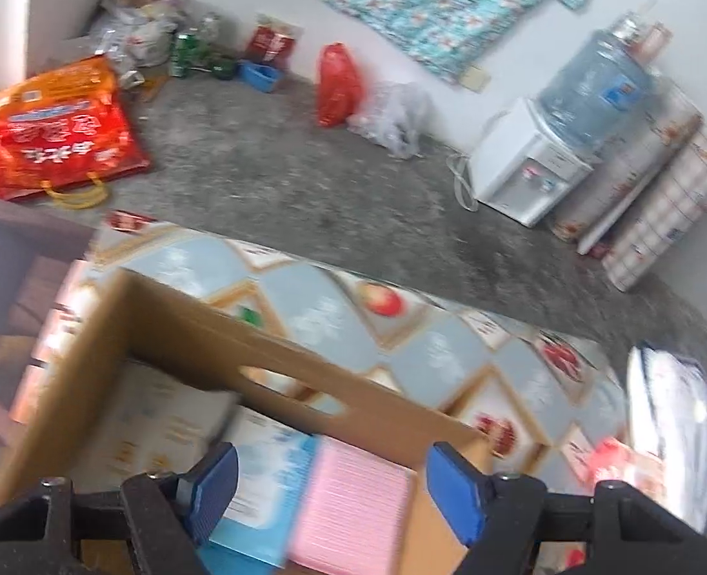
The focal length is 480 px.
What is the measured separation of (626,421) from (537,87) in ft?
4.471

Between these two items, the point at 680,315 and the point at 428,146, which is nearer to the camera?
the point at 428,146

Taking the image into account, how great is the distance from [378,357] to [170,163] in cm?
90.1

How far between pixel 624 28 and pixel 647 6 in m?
0.206

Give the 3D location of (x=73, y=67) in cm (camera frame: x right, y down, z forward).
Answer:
(-74.9, -62.9, 106.0)

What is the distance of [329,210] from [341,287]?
2.617 feet

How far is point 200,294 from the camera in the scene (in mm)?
425

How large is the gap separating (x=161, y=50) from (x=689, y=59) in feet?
5.876

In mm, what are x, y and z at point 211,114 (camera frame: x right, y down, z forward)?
(-404, -513, 1303)

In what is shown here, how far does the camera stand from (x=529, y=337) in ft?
2.004

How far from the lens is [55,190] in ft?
3.078

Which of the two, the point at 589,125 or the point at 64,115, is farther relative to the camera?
the point at 589,125

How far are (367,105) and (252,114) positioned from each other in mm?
404

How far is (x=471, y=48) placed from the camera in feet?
4.903

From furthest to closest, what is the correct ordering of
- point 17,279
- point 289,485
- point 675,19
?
point 675,19, point 17,279, point 289,485

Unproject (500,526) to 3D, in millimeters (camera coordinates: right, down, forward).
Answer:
(27, 41, 75)

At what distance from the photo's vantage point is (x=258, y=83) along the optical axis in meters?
1.476

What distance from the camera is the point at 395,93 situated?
157.3 cm

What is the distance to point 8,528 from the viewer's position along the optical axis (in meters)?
0.064

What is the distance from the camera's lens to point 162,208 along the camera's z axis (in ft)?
3.422

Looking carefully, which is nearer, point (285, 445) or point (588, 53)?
point (285, 445)

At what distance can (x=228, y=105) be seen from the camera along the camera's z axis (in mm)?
1358

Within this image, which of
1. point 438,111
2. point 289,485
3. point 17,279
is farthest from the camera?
point 438,111
